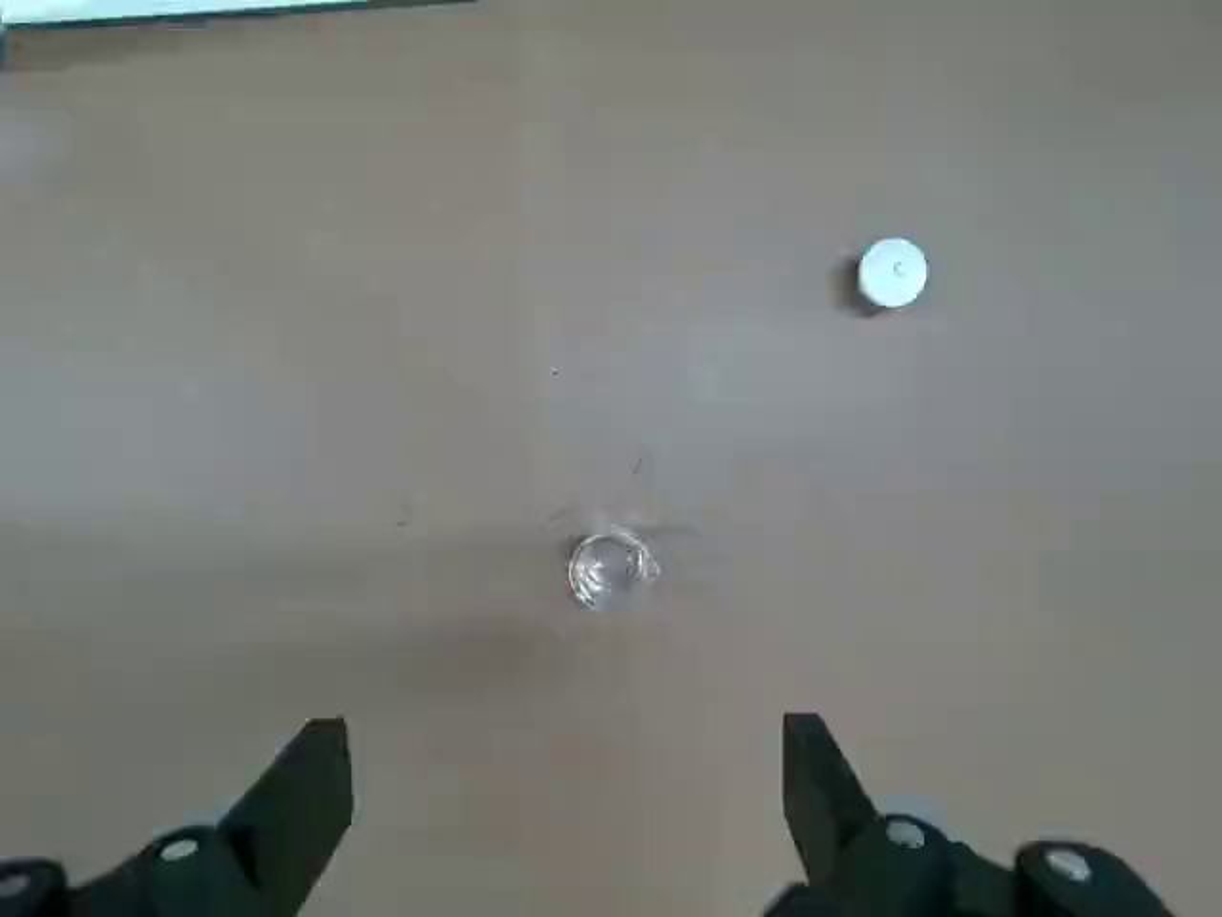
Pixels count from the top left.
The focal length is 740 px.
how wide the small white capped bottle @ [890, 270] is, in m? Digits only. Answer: 0.054
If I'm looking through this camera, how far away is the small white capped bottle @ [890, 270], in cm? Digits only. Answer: 55.7
